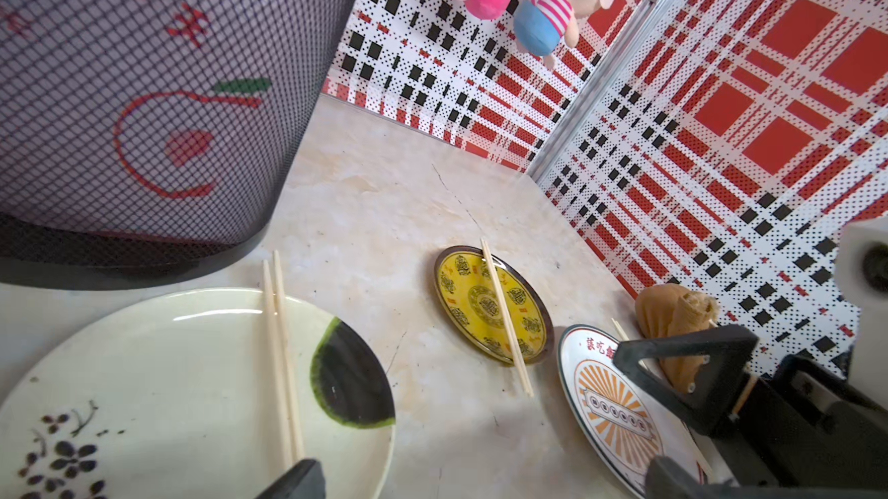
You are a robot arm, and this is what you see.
Between the cream plate at [137, 443] and the image centre, which has the smaller pixel x-coordinate, the centre or the object?
the object
If the camera pans steadily, which direction, right or left, keeps the cream plate at [137, 443] in view the longest?
left
